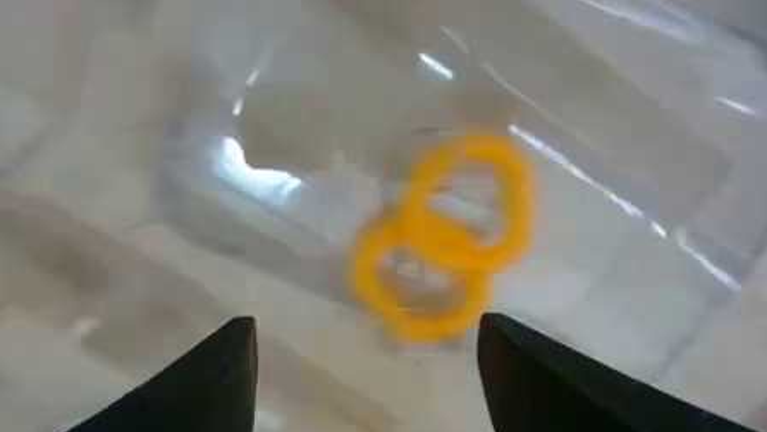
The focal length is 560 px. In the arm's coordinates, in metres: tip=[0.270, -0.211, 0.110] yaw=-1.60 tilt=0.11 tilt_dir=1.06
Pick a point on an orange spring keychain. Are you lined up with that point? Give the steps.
Orange spring keychain: pixel (418, 229)
Spot straight below the gripper: (382, 207)
Gap right in the picture ≈ 0.014 m
Gap up in the picture ≈ -0.009 m
Picture right, in the arm's axes = (cos(yaw), sin(yaw)) = (cos(-1.60), sin(-1.60)) = (-0.029, -1.000)
Picture up, in the arm's axes = (-sin(yaw), cos(yaw)) = (1.000, -0.029)
Move = gap right * picture right + gap up * picture up = 0.014 * (-0.029, -1.000) + (-0.009) * (1.000, -0.029) = (-0.009, -0.014) m
Target = tip + move = (0.270, -0.211) + (-0.009, -0.014) = (0.261, -0.225) m
Distance to move = sqrt((-0.009)^2 + (-0.014)^2) = 0.017 m
Lined up (within 0.02 m)? 0.017 < 0.02, so yes
